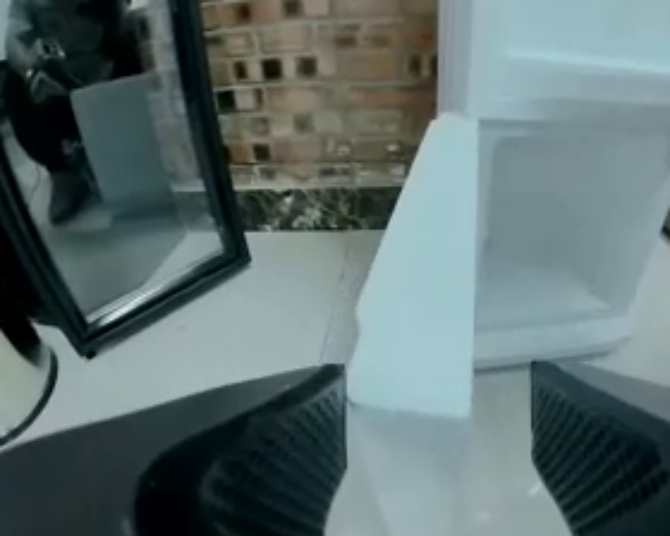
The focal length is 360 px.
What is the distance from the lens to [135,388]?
0.613 m

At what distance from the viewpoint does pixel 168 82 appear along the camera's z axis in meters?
0.560

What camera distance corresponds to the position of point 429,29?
1.847 ft

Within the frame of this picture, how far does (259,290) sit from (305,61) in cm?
47.2

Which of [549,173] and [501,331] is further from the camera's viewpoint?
[501,331]

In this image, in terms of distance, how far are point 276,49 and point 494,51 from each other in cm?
54.7

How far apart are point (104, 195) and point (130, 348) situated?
282 millimetres

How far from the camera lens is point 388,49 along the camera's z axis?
1.985ft

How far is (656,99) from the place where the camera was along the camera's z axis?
217mm

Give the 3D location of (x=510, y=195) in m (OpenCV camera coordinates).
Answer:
(0.197, -0.079, 0.367)

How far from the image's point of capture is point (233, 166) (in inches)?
33.12

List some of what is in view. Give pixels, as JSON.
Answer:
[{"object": "door", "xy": [407, 297]}]

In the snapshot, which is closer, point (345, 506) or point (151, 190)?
point (345, 506)

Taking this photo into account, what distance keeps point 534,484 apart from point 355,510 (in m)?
0.220

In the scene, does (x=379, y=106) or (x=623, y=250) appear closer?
(x=623, y=250)

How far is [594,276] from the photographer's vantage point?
44.3 centimetres

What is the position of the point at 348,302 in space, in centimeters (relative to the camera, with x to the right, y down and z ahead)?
(2.4, 6.6, 70.3)

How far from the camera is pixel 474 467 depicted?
0.427m
